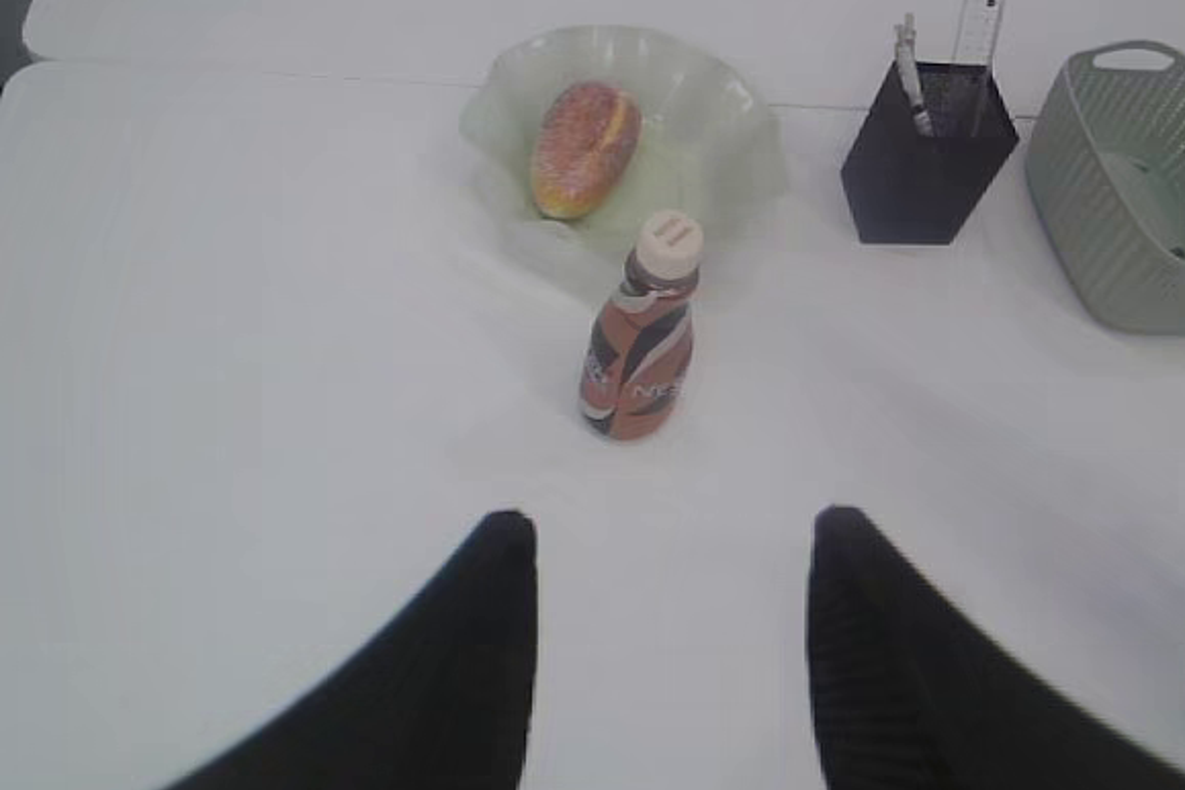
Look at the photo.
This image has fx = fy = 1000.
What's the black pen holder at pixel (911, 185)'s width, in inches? The black pen holder at pixel (911, 185): about 3.6 in.
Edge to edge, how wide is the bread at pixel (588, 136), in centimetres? My estimate is 6.0 cm.
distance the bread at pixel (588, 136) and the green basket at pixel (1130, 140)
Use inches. It comes to 17.9 in.
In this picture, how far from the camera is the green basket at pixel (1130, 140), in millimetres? Depth: 816 mm.
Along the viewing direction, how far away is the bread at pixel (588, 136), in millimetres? It's about 657 mm away.
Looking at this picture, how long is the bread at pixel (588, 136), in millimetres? My estimate is 98 mm.
